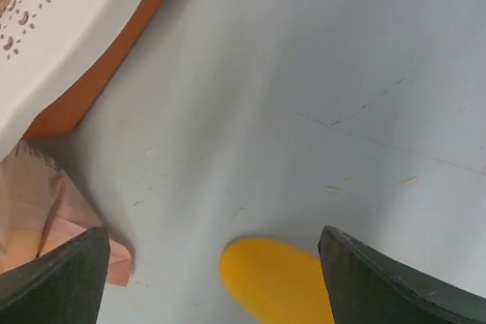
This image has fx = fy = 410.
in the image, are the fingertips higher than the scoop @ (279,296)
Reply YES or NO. YES
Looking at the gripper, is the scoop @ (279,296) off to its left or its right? Right
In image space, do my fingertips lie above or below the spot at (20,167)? Below
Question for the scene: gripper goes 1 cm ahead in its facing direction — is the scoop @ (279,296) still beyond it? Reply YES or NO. YES
